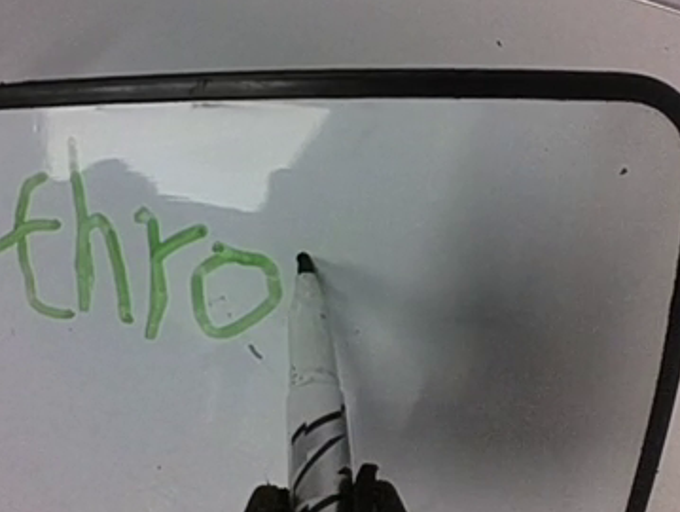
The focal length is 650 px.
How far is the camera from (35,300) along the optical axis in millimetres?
146

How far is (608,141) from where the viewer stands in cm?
12.4

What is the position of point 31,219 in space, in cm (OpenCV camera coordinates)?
(-7.1, -0.7, 13.9)

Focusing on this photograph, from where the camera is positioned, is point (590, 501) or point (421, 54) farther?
point (421, 54)

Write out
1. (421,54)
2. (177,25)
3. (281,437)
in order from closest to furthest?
(281,437) → (421,54) → (177,25)

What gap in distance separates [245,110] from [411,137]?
0.034 metres

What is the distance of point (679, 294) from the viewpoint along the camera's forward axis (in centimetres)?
13.5

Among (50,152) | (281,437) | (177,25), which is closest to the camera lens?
(50,152)

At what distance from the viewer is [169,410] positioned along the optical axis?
0.505 feet

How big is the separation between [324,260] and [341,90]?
3.6 centimetres

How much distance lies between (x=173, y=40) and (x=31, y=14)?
152mm

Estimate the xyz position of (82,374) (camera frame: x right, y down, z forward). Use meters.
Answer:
(-0.064, 0.030, 0.152)

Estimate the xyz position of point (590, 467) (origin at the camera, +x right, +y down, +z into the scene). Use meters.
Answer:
(0.063, 0.054, 0.152)

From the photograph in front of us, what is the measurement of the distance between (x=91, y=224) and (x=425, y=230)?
0.240 ft

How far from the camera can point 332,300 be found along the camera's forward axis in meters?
0.140

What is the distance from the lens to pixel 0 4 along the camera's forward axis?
0.493m

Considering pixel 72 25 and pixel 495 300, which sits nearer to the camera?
pixel 495 300

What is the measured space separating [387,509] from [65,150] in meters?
0.100

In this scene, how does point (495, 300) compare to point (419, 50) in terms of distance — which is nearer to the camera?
point (495, 300)

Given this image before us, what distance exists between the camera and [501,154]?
12.7 cm

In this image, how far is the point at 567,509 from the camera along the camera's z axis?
157mm

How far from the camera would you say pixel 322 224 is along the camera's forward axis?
13.5 cm

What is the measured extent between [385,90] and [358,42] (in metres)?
0.319
